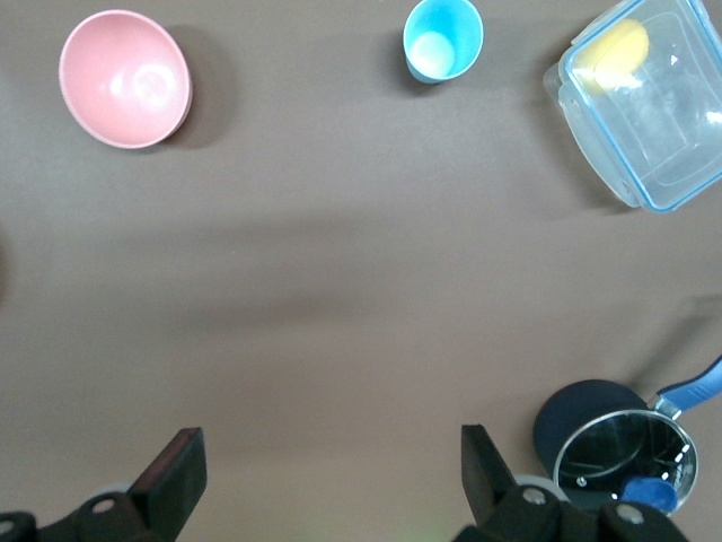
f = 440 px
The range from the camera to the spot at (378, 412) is 59.9 centimetres.
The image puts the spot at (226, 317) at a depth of 57.2 centimetres.
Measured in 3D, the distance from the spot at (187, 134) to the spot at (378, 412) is 43.3 centimetres.
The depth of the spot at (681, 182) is 46.6 centimetres.
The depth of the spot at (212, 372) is 59.0 centimetres.
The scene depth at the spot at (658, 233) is 53.8 centimetres.
